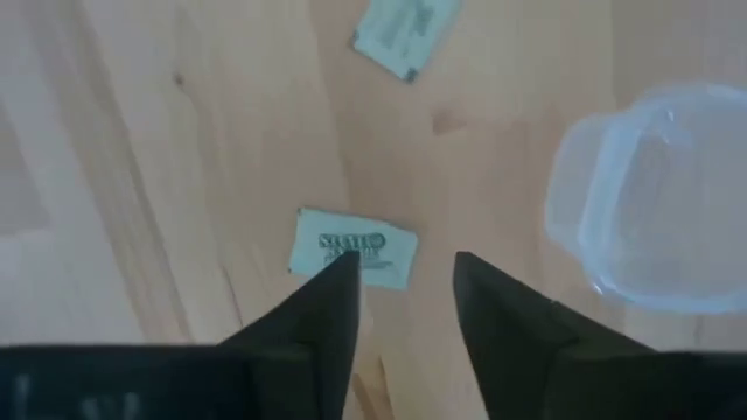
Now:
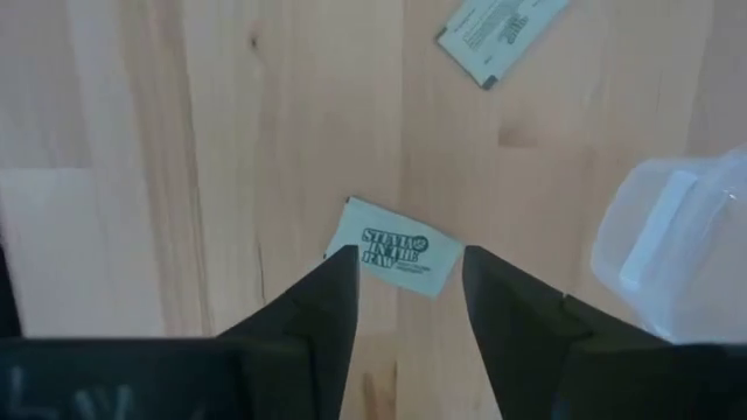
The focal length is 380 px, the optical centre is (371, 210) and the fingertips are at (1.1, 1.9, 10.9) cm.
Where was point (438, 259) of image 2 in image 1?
[397, 252]
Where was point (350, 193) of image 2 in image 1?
[301, 204]
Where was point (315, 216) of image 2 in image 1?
[272, 232]
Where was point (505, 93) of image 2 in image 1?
[428, 83]
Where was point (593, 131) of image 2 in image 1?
[520, 103]
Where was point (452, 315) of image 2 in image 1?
[423, 306]
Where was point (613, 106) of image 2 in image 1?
[534, 76]
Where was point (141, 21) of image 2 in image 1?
[68, 79]
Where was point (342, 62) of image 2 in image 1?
[266, 83]
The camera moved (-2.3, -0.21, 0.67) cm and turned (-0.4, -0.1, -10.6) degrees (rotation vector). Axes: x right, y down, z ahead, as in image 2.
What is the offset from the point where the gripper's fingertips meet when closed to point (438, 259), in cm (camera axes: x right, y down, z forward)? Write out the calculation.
In image 1: (397, 252)
Lens distortion: small
With the camera's turn undone = (397, 252) rotated by (0.4, 0.1, 10.6) degrees = (390, 253)
Disparity in x = 390 − 438 = -48 px
Pixels from centre = 390 − 371 = 19 px
Depth = (focal length × move right − pixels from centre × move ahead) ÷ disparity = (380 × (-2.3) − 19 × 0.67) ÷ (-48) = (-874 − 12.73) ÷ (-48) = -886.73 ÷ (-48) = 18.5 cm
Right of the camera = (x − centre x) × depth ÷ focal length = (438 − 371) × 18.5 ÷ 380 = 3.3 cm
Down from the camera = (y − centre y) × depth ÷ focal length = (259 − 210) × 18.5 ÷ 380 = 2.4 cm
From the fingertips = (right, down, depth) − fingertips = (3.3, 2.4, 18.5) − (1.1, 1.9, 10.9) = (2.2, 0.5, 7.6) cm
Between the fingers? no
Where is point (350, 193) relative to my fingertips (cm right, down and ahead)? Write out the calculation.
In image 1: (301, 204)
Lens distortion: small
With the camera's turn undone = (301, 204) rotated by (0.4, 0.1, 10.6) degrees = (304, 189)
Disparity in x = 304 − 350 = -46 px
Pixels from centre = 304 − 371 = -67 px
Depth = (focal length × move right − pixels from centre × move ahead) ÷ disparity = (380 × (-2.3) − (-67) × 0.67) ÷ (-46) = (-874 − (-44.89)) ÷ (-46) = -829.11 ÷ (-46) = 18.0 cm
Right of the camera = (x − centre x) × depth ÷ focal length = (350 − 371) × 18.0 ÷ 380 = -1.0 cm
Down from the camera = (y − centre y) × depth ÷ focal length = (193 − 210) × 18.0 ÷ 380 = -0.8 cm
From the fingertips = (right, down, depth) − fingertips = (-1.0, -0.8, 18.0) − (1.1, 1.9, 10.9) = (-2.1, -2.7, 7.1) cm
Between the fingers? no
